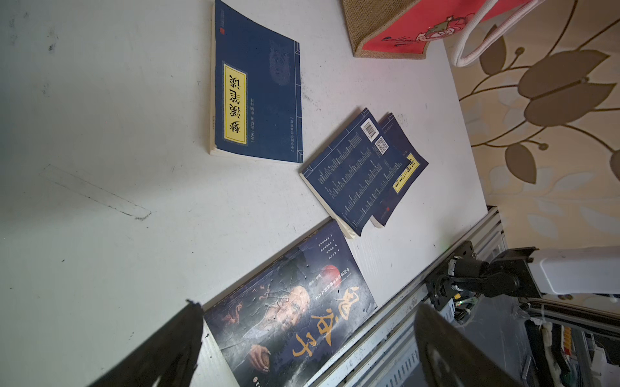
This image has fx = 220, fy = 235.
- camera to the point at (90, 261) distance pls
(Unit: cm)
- 20.6 centimeters
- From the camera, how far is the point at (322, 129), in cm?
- 36.0 centimeters
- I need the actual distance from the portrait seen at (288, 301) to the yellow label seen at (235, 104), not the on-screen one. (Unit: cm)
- 24.9 centimeters
